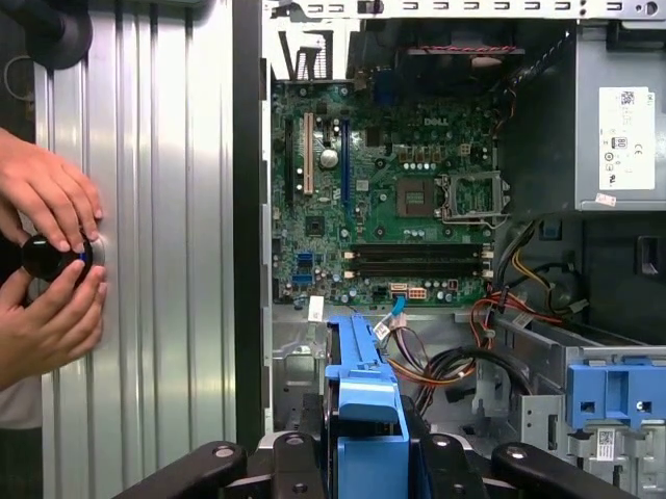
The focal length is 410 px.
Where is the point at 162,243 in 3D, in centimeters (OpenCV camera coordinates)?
(-19.7, -1.3, 47.4)

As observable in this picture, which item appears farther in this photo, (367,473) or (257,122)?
(257,122)

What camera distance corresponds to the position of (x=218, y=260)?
1.556 feet

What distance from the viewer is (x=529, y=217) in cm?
39.0

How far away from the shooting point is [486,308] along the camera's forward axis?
1.490 feet

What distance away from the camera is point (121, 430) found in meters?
0.478

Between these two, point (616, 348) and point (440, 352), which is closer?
point (616, 348)

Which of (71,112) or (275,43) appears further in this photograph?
(71,112)

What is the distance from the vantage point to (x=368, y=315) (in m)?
0.462

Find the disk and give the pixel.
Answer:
(364, 400)

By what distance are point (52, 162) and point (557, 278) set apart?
1.880 ft

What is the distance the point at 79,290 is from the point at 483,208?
44.8cm

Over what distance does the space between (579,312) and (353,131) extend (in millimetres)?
321

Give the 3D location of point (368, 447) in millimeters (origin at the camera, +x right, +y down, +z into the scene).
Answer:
(10, 56, 118)

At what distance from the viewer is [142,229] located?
0.473 metres

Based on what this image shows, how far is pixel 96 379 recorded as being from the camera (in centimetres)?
47.7

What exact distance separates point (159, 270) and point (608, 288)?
48.7 centimetres

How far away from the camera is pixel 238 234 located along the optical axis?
298 mm
